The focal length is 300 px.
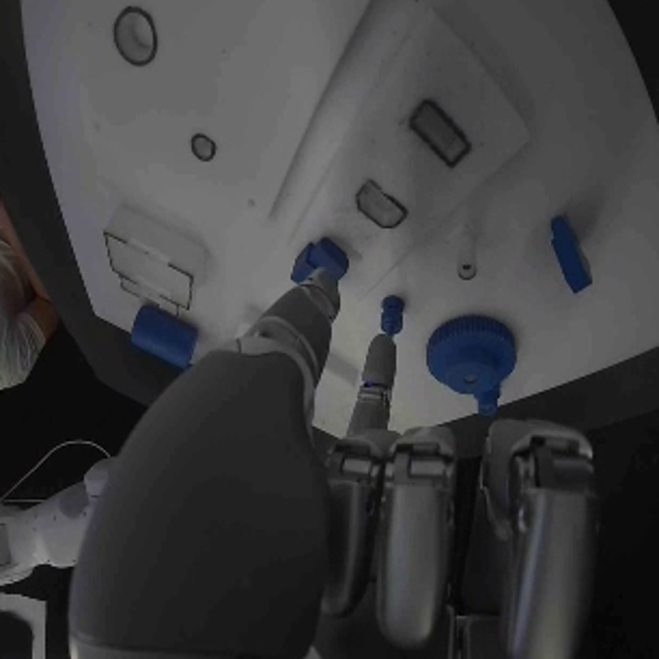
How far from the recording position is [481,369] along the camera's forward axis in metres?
0.17

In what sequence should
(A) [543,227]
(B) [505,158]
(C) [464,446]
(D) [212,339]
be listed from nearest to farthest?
(B) [505,158] < (A) [543,227] < (D) [212,339] < (C) [464,446]

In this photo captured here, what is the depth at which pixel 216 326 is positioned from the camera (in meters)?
0.25

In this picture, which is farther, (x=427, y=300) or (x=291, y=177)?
(x=427, y=300)

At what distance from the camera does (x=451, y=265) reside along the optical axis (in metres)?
0.15

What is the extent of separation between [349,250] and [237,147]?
6.9 centimetres

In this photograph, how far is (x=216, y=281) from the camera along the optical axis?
8.06 inches

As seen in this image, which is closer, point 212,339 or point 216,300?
point 216,300

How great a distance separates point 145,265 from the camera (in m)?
0.17

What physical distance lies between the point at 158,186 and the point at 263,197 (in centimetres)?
7.0

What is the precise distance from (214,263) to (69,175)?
118 millimetres

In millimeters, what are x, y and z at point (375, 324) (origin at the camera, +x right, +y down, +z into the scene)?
(32, -3, 202)

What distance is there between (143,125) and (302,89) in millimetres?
79

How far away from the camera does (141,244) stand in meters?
0.16

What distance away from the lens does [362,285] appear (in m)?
0.17

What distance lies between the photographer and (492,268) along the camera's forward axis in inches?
5.74

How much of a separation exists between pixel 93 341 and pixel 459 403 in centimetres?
48.0

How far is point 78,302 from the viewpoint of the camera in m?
0.27

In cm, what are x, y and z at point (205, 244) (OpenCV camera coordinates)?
(-7.9, -4.7, 18.0)

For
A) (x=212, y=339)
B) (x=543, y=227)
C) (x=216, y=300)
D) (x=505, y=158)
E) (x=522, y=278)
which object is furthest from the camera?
(x=212, y=339)

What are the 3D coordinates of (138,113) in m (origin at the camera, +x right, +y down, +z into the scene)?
(-0.085, -0.088, 0.109)

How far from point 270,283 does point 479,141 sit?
0.14 m
